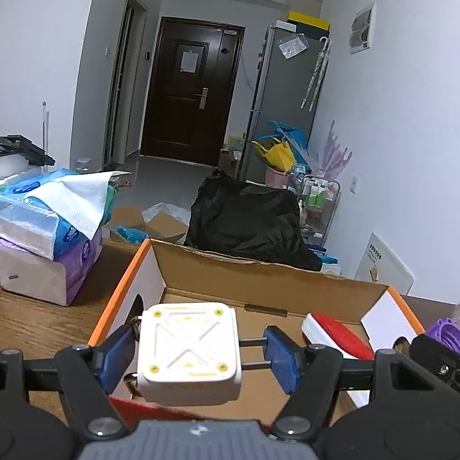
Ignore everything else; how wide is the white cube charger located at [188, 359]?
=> The real-world width of the white cube charger located at [188, 359] is close to 3.9 centimeters.
